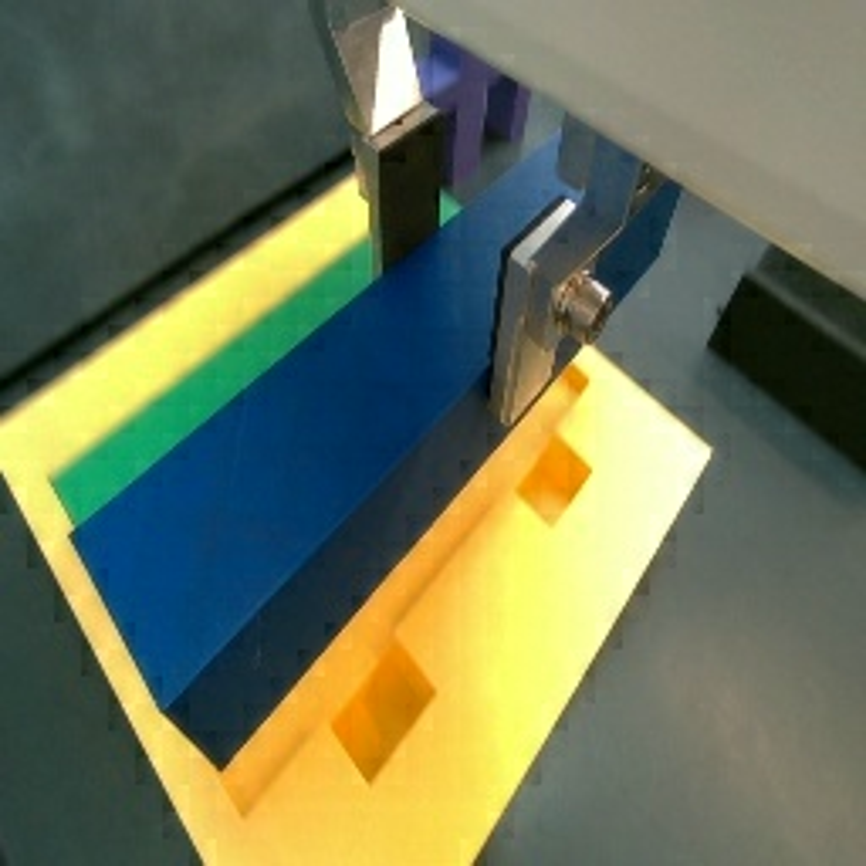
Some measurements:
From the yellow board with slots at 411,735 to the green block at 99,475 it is 129 mm.
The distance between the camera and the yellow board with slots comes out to 180 mm.
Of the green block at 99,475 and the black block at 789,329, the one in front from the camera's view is the green block.
